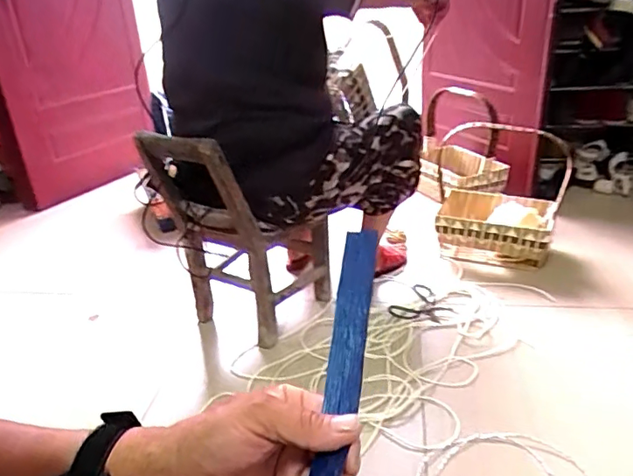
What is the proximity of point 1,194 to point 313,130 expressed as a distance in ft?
5.89

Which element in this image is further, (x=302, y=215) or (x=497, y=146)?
(x=497, y=146)

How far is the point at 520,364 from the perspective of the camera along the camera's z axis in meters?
1.30

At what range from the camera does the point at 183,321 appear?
2.24 meters

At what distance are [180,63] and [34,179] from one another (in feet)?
4.53

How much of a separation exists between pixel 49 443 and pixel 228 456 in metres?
0.12

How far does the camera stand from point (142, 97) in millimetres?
2311

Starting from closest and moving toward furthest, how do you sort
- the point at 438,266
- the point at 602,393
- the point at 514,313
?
the point at 602,393 < the point at 514,313 < the point at 438,266

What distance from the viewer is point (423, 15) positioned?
1440mm

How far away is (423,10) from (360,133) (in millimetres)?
394

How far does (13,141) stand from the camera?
7.381 feet

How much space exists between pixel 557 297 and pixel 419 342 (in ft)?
1.48

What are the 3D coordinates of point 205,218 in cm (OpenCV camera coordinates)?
(-26.7, -4.7, 127.4)

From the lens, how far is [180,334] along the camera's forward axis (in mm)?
2248

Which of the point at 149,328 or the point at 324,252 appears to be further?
the point at 149,328

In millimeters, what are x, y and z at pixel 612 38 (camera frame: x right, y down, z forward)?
(1172, -791, 2106)

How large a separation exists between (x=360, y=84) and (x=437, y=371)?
76.9 cm

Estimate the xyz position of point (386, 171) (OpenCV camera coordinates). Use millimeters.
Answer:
(185, -176, 1417)

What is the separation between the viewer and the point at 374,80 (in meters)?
1.81

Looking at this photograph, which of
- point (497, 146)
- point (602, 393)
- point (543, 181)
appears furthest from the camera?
point (543, 181)

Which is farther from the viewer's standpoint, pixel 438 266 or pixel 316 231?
pixel 438 266

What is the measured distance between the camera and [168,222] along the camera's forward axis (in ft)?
6.57

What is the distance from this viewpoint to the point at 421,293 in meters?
1.50
